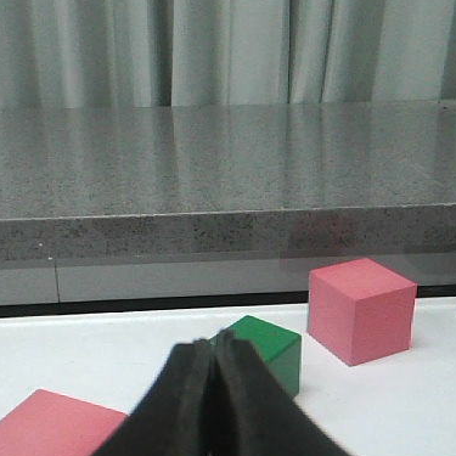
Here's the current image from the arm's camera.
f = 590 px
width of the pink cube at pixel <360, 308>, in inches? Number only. 3.2
